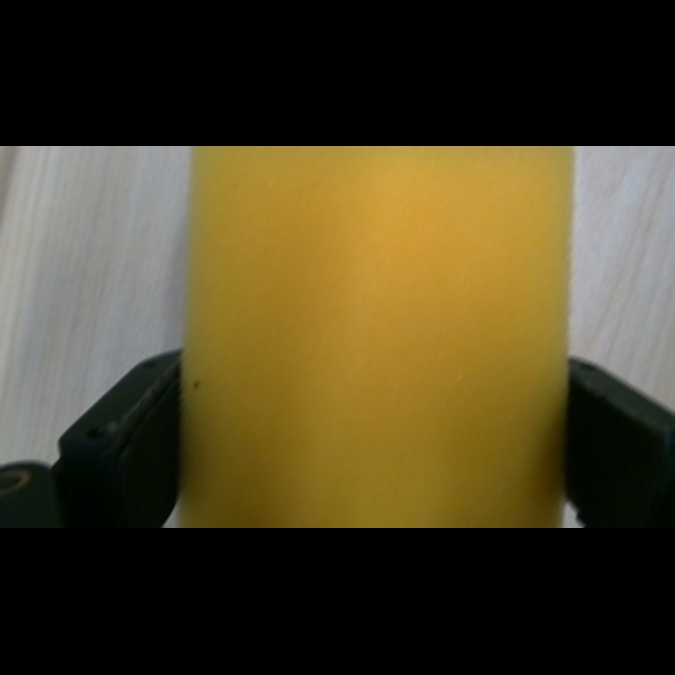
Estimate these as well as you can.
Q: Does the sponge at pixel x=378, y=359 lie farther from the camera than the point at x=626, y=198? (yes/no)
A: No
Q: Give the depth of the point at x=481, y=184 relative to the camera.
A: Around 0.07 m
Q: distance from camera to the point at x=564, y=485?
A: Around 0.08 m
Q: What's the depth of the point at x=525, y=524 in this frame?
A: Around 0.08 m
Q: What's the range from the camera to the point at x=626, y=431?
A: Around 0.07 m
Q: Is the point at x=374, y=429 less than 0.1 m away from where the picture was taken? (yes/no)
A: Yes
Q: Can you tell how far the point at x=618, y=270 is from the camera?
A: Around 0.12 m
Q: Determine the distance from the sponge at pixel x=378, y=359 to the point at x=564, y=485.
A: Around 0.04 m
